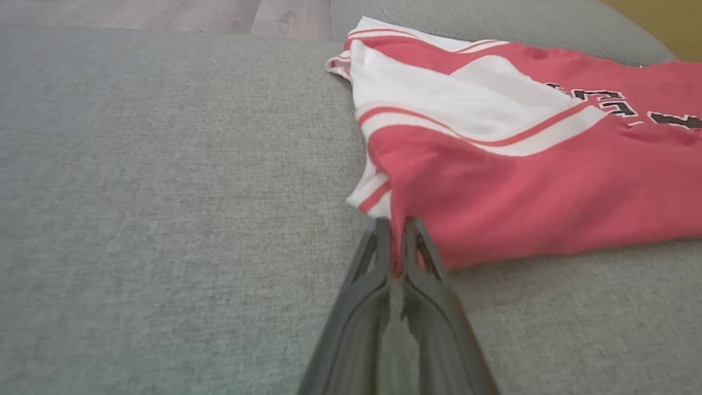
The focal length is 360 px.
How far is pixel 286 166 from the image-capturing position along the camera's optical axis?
5.95 inches

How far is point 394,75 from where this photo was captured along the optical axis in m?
0.191

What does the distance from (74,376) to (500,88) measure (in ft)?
0.673

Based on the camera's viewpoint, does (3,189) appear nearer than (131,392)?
No

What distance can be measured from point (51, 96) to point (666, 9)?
898 mm

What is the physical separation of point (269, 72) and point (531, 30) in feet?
1.385

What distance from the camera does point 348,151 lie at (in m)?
0.160

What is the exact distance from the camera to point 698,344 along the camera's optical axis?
10.4cm

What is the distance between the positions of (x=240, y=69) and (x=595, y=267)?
20.8 centimetres

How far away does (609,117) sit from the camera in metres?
0.176

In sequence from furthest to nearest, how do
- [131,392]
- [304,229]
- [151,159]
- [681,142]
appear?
[681,142], [151,159], [304,229], [131,392]

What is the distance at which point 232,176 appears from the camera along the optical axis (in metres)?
0.144

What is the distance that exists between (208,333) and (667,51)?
0.755 metres

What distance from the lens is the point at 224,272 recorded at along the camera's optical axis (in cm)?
11.4

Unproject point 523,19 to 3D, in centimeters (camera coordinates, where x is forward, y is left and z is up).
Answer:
(47.7, -24.5, 25.5)

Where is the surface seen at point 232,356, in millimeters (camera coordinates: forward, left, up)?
(97, 31, -42)

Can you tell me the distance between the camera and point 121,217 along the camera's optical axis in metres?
0.127

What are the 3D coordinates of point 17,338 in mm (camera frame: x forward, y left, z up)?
(97, 87, -37)

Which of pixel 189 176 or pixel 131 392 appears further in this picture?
pixel 189 176

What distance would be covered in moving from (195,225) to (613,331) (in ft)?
0.476

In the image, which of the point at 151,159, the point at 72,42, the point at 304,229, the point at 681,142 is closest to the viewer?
the point at 304,229

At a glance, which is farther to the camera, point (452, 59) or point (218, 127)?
point (452, 59)

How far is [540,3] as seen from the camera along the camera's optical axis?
1.716 feet
